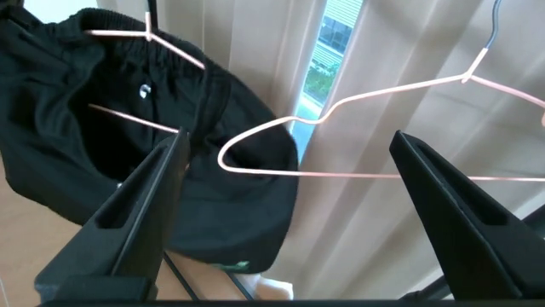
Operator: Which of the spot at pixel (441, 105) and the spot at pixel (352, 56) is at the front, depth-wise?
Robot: The spot at pixel (441, 105) is nearer the lens.
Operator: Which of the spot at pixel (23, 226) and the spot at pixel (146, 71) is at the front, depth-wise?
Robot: The spot at pixel (146, 71) is nearer the lens.
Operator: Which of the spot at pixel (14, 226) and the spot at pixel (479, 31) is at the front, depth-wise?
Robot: The spot at pixel (479, 31) is nearer the lens.
